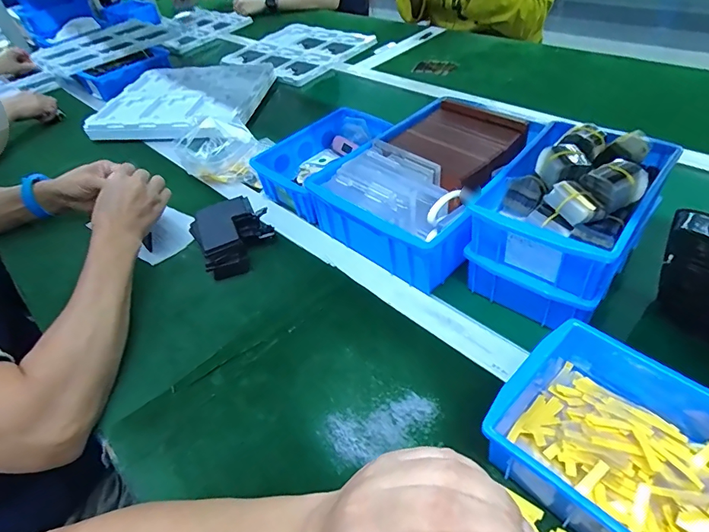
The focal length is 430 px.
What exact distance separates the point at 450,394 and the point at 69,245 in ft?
2.032

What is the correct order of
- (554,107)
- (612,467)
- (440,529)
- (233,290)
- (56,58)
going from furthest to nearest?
(56,58) > (554,107) > (233,290) > (612,467) > (440,529)

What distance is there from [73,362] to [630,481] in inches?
18.57

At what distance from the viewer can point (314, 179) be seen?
542 mm

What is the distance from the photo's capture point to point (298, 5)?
148.8 centimetres

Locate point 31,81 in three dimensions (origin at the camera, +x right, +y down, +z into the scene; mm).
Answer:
(-950, -542, 1257)

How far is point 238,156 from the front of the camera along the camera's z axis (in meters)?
0.682

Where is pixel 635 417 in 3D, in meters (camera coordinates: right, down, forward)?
(0.222, 0.120, 0.338)

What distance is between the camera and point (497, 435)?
12.03 inches

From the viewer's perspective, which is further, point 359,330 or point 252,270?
point 252,270

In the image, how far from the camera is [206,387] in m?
0.433

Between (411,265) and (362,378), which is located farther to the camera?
(411,265)

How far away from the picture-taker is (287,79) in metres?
1.046

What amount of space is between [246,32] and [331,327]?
1398mm

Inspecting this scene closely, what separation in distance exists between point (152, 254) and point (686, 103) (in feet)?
2.852

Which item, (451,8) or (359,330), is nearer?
(359,330)

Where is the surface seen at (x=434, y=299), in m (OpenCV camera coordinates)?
(0.092, 0.038, 0.491)

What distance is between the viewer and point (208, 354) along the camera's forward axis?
462mm

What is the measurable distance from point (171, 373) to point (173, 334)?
0.200 feet

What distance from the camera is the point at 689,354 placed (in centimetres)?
45.1

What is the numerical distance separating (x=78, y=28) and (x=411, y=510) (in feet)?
5.522

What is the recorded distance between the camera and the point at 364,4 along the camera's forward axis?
69.56 inches

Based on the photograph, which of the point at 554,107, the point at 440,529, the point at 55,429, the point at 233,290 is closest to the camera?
the point at 440,529
